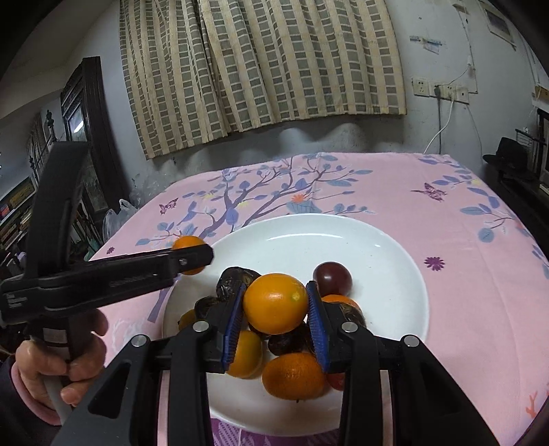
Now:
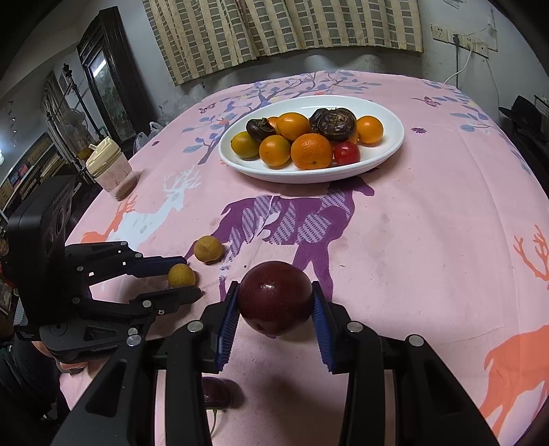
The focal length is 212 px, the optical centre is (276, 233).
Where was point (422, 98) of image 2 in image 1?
[423, 188]
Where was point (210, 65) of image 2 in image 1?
[181, 139]
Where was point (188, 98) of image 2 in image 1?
[158, 174]
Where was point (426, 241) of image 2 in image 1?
out of view
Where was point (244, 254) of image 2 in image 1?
out of view
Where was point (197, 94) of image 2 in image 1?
[168, 170]
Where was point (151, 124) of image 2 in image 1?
[121, 201]
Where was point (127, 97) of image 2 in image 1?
[100, 165]
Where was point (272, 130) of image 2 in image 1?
hidden
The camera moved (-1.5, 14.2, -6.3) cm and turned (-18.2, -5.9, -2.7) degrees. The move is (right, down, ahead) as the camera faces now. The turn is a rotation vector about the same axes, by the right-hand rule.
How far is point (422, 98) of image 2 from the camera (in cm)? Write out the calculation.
In image 1: (423, 188)
Lens distortion: too large to triangulate
Estimated depth ≈ 32.1 cm
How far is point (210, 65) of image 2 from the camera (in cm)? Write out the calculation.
In image 1: (181, 139)
Lens distortion: too large to triangulate
Estimated depth ≈ 88.6 cm
